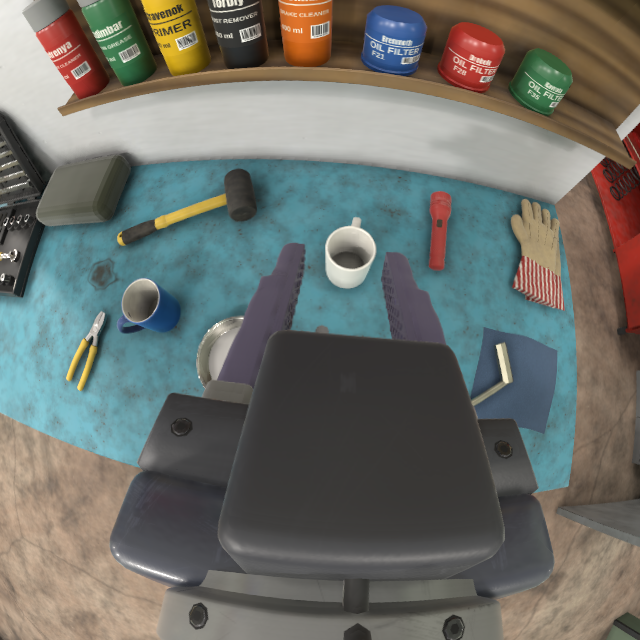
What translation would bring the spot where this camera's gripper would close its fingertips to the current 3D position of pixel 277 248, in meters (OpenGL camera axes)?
(-0.094, 0.106, -0.436)

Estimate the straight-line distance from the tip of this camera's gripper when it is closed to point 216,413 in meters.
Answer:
0.119

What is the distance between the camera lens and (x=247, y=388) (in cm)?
7.8

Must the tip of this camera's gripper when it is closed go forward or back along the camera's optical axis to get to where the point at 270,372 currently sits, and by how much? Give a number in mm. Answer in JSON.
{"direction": "back", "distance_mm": 122}

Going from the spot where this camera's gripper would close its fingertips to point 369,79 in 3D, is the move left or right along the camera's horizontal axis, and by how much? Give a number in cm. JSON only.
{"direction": "right", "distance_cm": 4.9}

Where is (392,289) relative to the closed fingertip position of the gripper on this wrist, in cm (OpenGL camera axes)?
(1.8, -1.7, 3.2)

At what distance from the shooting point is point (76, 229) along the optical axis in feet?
2.039

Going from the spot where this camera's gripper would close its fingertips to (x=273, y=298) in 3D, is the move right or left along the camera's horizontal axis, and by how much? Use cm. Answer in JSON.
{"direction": "left", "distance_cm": 2.9}

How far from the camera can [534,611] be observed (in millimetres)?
1021

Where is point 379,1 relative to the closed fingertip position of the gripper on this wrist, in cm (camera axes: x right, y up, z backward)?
(6.5, 38.6, -10.4)

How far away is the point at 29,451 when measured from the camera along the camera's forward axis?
4.047 feet

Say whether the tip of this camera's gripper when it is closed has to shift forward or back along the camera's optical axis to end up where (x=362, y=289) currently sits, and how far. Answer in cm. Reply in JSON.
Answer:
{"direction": "forward", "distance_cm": 41.8}

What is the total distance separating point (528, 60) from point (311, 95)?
362mm

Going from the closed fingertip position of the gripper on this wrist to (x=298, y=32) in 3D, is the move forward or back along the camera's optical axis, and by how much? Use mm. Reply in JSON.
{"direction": "forward", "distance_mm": 104}

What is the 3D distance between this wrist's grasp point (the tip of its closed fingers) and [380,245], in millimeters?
464

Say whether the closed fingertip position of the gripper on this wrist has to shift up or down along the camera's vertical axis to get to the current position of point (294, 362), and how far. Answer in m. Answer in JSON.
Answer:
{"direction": "down", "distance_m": 0.036}

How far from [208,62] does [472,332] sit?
0.630 meters

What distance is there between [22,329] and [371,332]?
837 millimetres

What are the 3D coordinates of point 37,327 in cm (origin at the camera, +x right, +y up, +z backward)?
(-67.9, -1.8, -56.6)

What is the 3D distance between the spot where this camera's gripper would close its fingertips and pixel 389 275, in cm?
2.9
